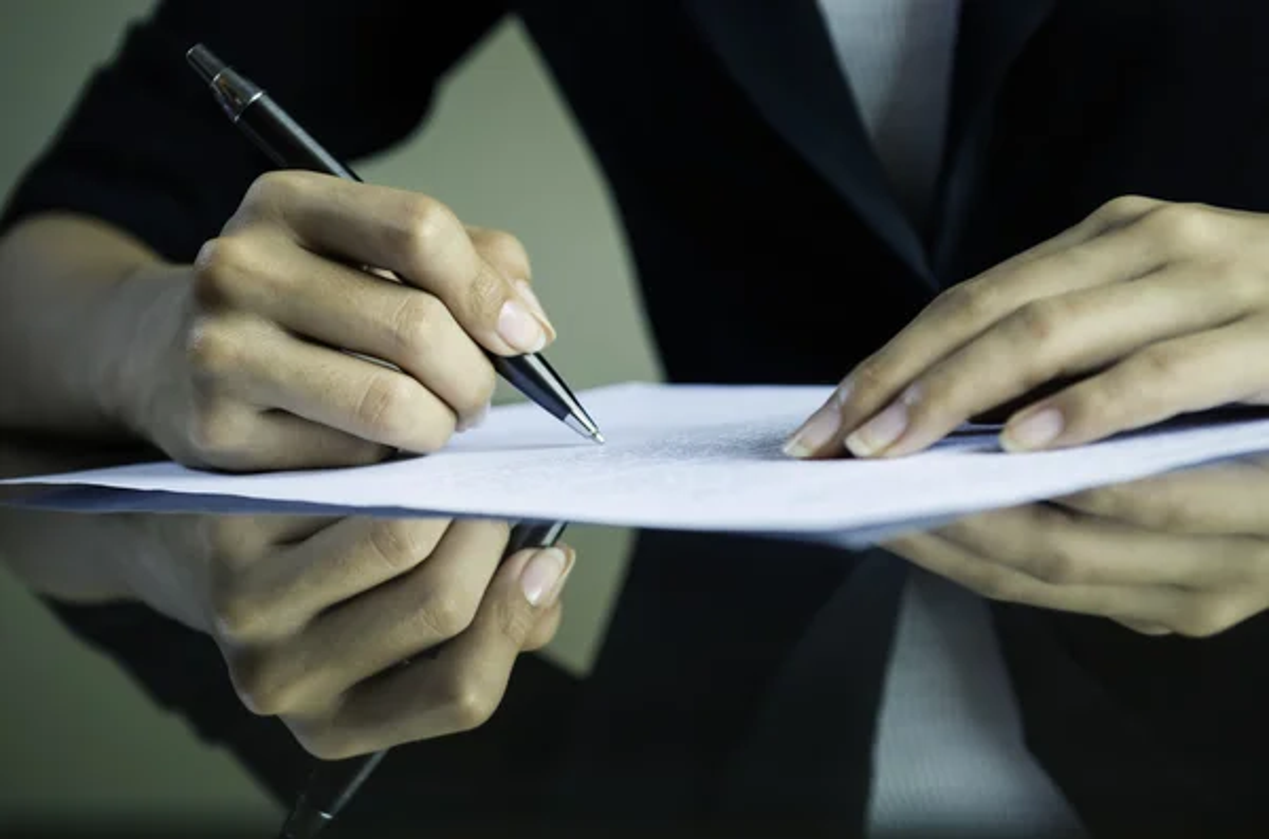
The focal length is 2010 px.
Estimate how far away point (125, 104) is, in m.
0.634
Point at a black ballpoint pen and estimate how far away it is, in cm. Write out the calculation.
Position in the image: (318, 159)
Opposite edges: (191, 49), (601, 442)
Span in pixels = √((601 − 191)² + (442 − 49)²) = 568 px
True span ≈ 13.0 cm
Distance from the camera = focal length × true span / span in pixels = 2010 × 13.0 / 568 = 46.0 cm
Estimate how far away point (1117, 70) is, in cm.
63.0
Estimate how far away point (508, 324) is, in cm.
43.1
